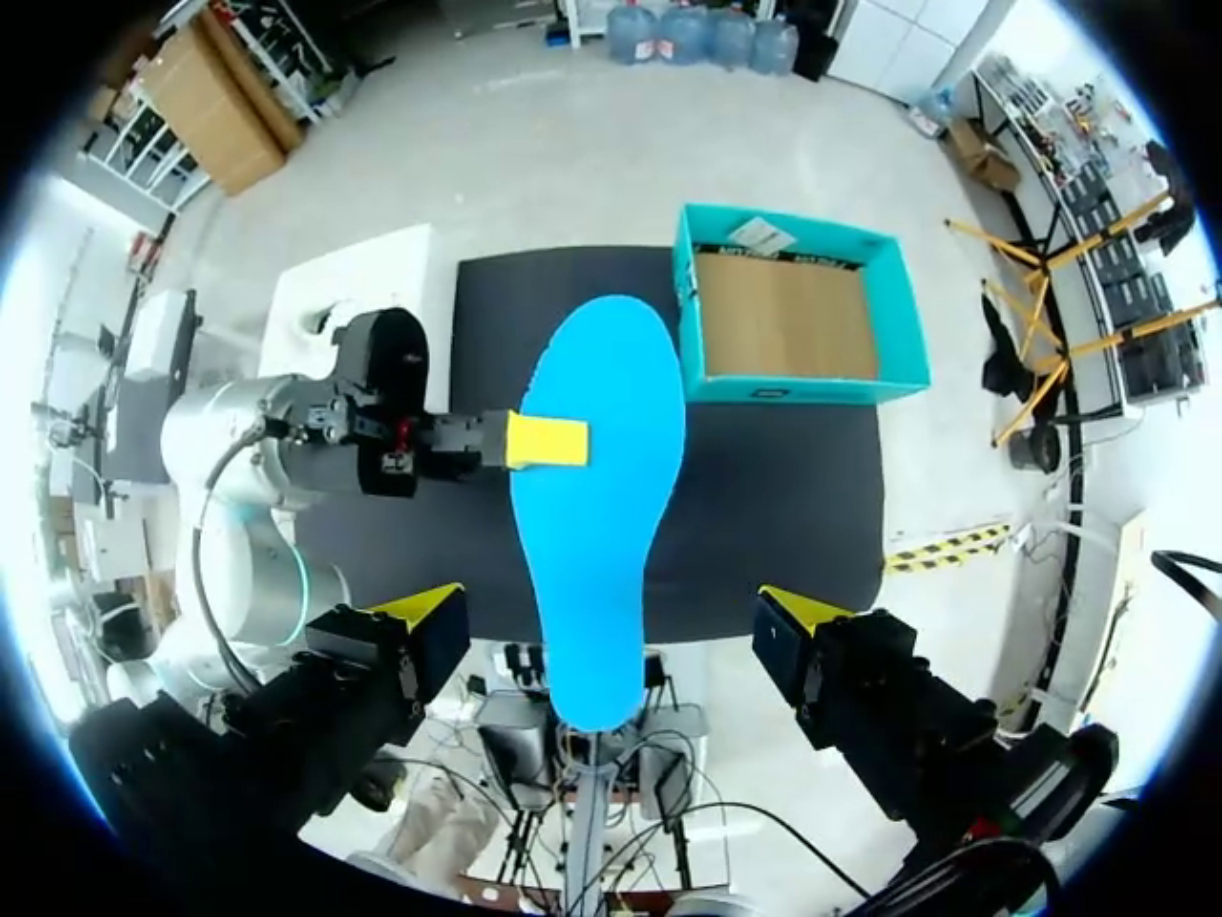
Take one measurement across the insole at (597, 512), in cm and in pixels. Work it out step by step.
True span ≈ 7.7 cm
Edge pixels: (513, 500), (658, 521)
Span in the image = sqrt((658 - 513)^2 + (521 - 500)^2) = 147 px
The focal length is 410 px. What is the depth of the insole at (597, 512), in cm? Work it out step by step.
Depth = focal length * true span / span in the image = 410 * 7.7 / 147 = 21.5 cm
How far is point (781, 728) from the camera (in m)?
1.317
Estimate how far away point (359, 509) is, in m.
0.661
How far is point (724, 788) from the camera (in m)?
1.282
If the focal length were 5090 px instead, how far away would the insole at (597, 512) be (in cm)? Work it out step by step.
Depth = focal length * true span / span in the image = 5090 * 7.7 / 147 = 266.6 cm
